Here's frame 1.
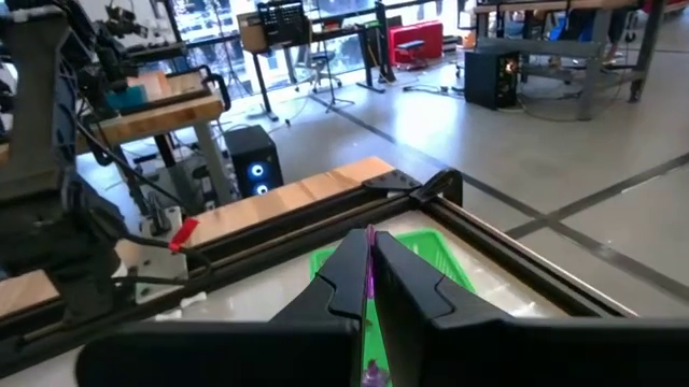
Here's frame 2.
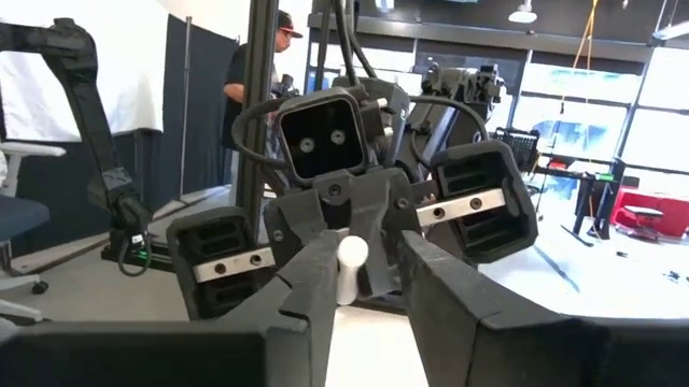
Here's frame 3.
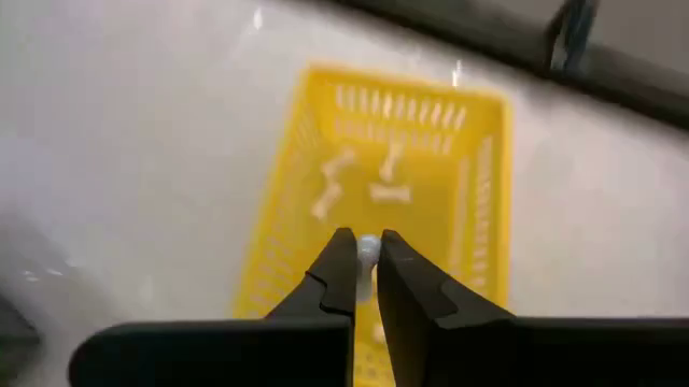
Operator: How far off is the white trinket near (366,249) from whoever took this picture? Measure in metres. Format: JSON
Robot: {"value_m": 0.10}
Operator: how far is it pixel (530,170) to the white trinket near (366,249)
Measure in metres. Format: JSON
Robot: {"value_m": 0.18}
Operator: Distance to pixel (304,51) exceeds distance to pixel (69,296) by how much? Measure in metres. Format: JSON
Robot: {"value_m": 0.07}
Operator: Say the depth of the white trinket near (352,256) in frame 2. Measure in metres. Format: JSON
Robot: {"value_m": 0.10}
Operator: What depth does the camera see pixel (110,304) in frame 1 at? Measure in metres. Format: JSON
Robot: {"value_m": 0.33}
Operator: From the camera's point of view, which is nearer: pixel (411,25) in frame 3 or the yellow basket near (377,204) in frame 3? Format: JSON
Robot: {"value": "yellow basket near (377,204) in frame 3"}
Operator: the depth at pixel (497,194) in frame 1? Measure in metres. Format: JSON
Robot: {"value_m": 1.95}
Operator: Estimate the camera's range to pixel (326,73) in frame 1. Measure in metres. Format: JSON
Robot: {"value_m": 4.48}
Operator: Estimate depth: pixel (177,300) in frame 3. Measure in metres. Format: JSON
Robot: {"value_m": 0.20}
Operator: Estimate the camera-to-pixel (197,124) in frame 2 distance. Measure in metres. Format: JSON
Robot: {"value_m": 3.38}
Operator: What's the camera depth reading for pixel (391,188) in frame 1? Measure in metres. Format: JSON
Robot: {"value_m": 0.46}
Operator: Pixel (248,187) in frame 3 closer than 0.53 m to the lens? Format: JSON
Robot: {"value": true}
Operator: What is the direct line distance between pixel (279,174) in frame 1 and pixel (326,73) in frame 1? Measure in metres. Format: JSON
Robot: {"value_m": 3.03}
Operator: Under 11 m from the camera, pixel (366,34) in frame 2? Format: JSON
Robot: {"value": true}
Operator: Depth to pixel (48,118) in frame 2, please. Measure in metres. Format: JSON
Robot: {"value_m": 2.03}
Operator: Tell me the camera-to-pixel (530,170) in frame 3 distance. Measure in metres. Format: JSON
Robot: {"value_m": 0.23}
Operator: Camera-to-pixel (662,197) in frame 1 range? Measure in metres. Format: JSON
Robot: {"value_m": 1.70}
